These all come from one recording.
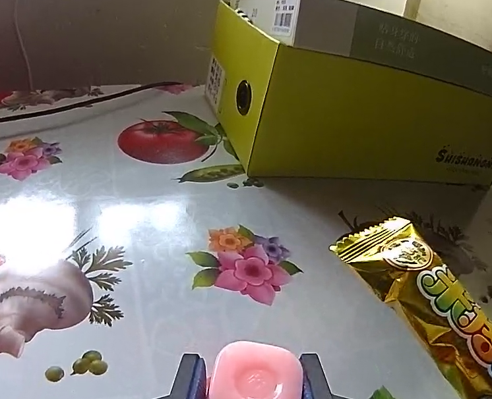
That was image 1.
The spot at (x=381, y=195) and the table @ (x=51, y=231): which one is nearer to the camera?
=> the table @ (x=51, y=231)
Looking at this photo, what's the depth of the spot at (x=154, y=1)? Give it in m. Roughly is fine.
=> 0.44 m
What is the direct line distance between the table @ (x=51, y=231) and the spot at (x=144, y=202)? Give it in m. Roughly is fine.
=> 0.06 m
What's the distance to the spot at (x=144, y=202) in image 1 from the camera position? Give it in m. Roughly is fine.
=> 0.24 m
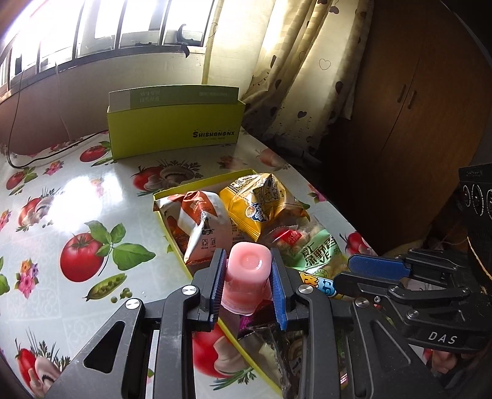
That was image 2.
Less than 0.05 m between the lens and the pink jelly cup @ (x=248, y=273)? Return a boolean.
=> false
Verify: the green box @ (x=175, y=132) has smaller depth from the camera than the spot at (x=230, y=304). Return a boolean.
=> false
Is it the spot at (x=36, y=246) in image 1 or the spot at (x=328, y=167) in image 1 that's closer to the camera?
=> the spot at (x=36, y=246) in image 1
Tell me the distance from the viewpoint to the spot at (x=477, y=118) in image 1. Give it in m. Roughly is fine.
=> 0.30 m
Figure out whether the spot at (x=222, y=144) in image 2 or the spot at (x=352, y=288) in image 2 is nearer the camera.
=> the spot at (x=352, y=288) in image 2
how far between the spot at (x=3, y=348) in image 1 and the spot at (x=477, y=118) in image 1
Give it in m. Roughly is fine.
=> 0.36 m
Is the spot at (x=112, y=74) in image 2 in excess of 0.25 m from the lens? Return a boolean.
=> true
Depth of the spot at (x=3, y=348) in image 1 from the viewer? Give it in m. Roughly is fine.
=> 0.14 m
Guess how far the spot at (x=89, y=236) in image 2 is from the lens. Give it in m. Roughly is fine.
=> 0.17 m
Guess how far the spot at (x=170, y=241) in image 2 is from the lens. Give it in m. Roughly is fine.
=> 0.18 m
